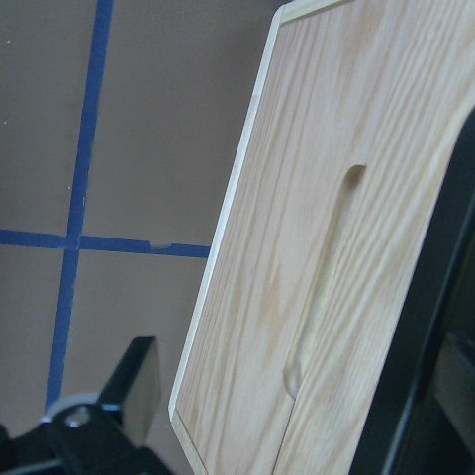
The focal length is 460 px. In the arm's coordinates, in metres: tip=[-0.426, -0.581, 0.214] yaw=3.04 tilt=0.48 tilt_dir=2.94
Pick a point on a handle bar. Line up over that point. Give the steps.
Handle bar: at (453, 296)
Where the gripper would land: (152, 226)
Gap right in the image ≈ 0.029 m
Gap up in the image ≈ 0.027 m (as if seen from straight overhead; perspective puts the point's pixel below the landing spot)
Image right, in the arm's axes = (cos(yaw), sin(yaw)) = (cos(3.04), sin(3.04)) = (-0.995, 0.101)
Image up, in the arm's axes = (-sin(yaw), cos(yaw)) = (-0.101, -0.995)
Move = gap right × image right + gap up × image up = 0.029 × (-0.995, 0.101) + 0.027 × (-0.101, -0.995) = (-0.032, -0.024) m
Target = tip + move = (-0.426, -0.581) + (-0.032, -0.024) = (-0.458, -0.605) m
Distance to move = √((-0.032)² + (-0.024)²) = 0.040 m
Lined up to begin with (within 0.02 m)? 0.040 ≥ 0.02, so no
